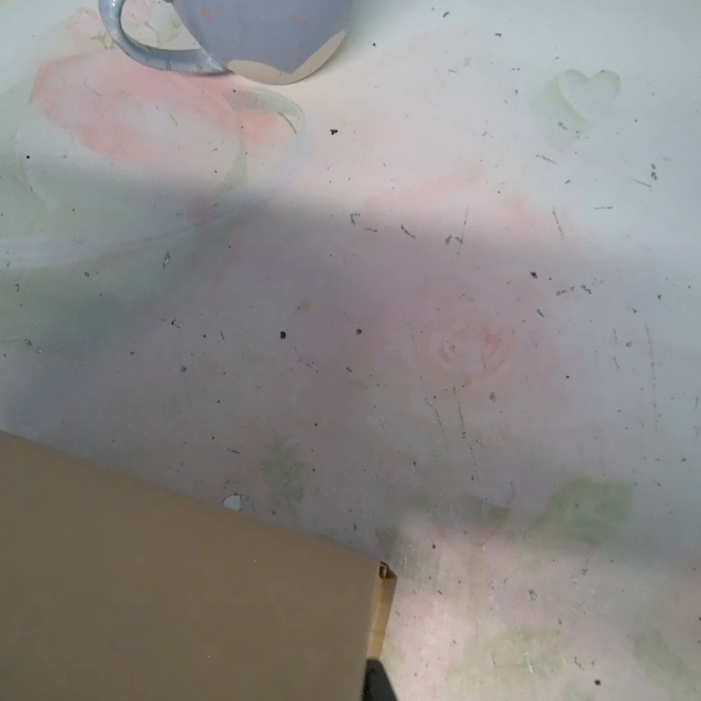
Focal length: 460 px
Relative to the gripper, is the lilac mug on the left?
yep
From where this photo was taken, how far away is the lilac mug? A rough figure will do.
9 in
